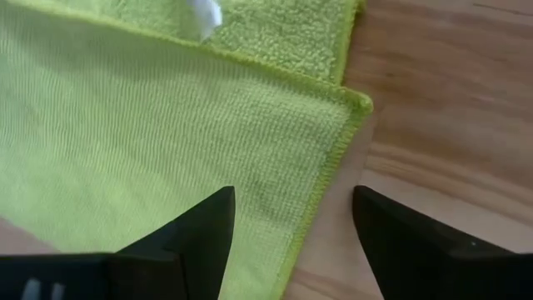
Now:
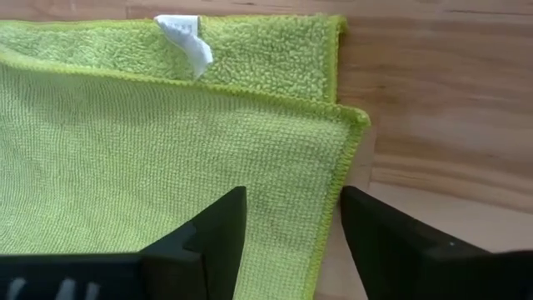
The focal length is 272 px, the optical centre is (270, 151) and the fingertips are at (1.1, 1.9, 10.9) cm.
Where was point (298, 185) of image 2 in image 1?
[291, 163]
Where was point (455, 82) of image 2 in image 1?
[463, 80]
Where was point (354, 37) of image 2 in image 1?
[370, 19]
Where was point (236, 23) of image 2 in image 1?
out of view
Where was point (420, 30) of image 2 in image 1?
[439, 20]
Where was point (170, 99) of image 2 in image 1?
[173, 59]
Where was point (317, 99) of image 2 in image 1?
[323, 78]
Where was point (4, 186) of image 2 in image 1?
out of view
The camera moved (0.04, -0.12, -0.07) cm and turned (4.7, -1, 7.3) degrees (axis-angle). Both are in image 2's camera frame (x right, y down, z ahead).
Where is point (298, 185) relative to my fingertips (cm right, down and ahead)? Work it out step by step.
Match in image 1: (291, 163)
Lens distortion: small
Corrected for the turn = (291, 163) rotated by (-4.7, 1, -7.3) degrees = (299, 182)
Parallax in y = 182 - 185 = -3 px, too small to triangulate
Estimated depth ≈ 11.1 cm
Right of the camera = (x - centre x) × depth / focal length = (298 - 270) × 11.1 / 272 = 1.1 cm
Down from the camera = (y - centre y) × depth / focal length = (185 - 151) × 11.1 / 272 = 1.4 cm
Offset = (right, down, depth) - fingertips = (1.1, 1.4, 11.1) - (1.1, 1.9, 10.9) = (0.0, -0.5, 0.2) cm
If I closed now, would that point be between the fingertips? yes
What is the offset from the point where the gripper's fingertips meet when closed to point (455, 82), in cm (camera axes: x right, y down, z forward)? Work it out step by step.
Match in image 1: (463, 80)
Lens distortion: small
Corrected for the turn = (463, 80) rotated by (-4.7, 1, -7.3) degrees = (457, 79)
Parallax in y = 79 - 82 = -3 px, too small to triangulate
Estimated depth ≈ 9.1 cm
Right of the camera = (x - centre x) × depth / focal length = (455 - 270) × 9.1 / 272 = 6.2 cm
Down from the camera = (y - centre y) × depth / focal length = (82 - 151) × 9.1 / 272 = -2.3 cm
Offset = (right, down, depth) - fingertips = (6.2, -2.3, 9.1) - (1.1, 1.9, 10.9) = (5.1, -4.2, -1.8) cm
If I closed now, would that point be between the fingertips? no
